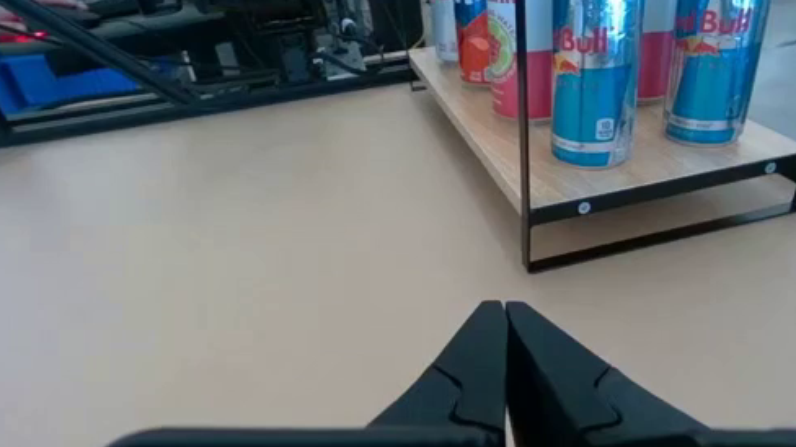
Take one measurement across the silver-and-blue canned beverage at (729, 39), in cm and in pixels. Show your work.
Physical span ≈ 5.1 cm
Edge pixels: (674, 32), (760, 44)
Span in the image = sqrt((760 - 674)^2 + (44 - 32)^2) = 87 px
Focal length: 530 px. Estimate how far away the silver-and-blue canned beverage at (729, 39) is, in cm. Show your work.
Depth = focal length * physical span / span in the image = 530 * 5.1 / 87 = 31.1 cm
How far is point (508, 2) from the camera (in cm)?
35.9
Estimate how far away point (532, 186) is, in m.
0.320
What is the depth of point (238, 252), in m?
0.378
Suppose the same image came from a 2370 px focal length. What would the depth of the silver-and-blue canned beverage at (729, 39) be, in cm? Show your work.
Depth = focal length * physical span / span in the image = 2370 * 5.1 / 87 = 138.9 cm
